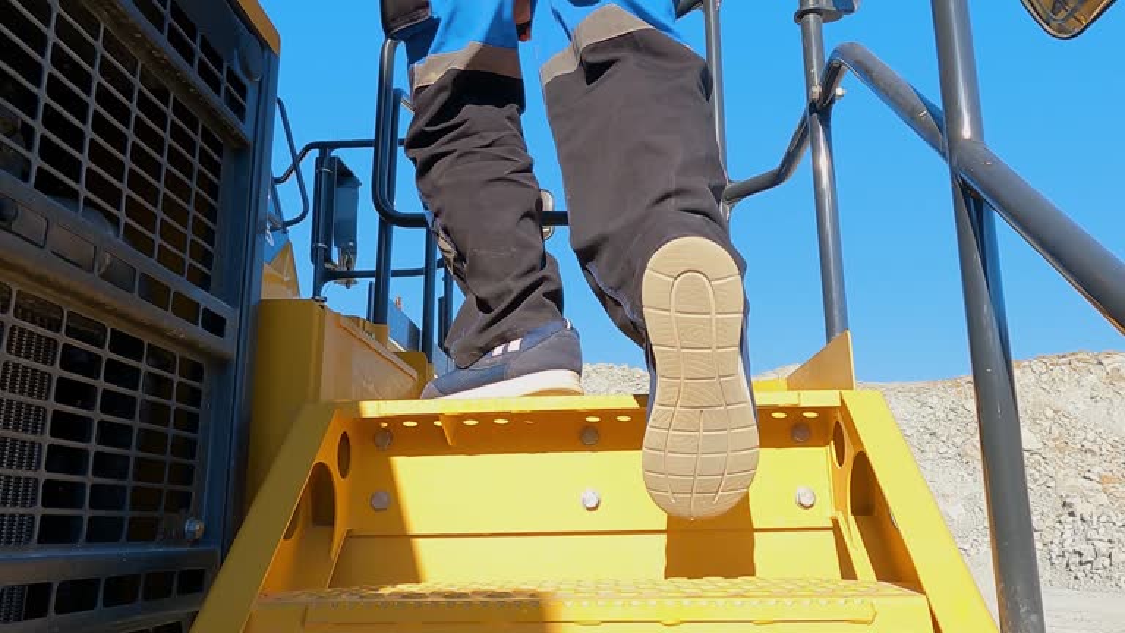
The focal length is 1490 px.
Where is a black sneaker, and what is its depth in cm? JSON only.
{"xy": [519, 368], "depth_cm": 170.9}
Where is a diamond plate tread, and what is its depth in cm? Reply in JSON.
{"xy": [608, 601], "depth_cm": 143.0}
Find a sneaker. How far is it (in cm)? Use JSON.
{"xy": [697, 381], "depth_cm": 148.8}
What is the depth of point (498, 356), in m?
1.727
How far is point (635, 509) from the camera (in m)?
1.699
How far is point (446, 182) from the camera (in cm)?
182.4
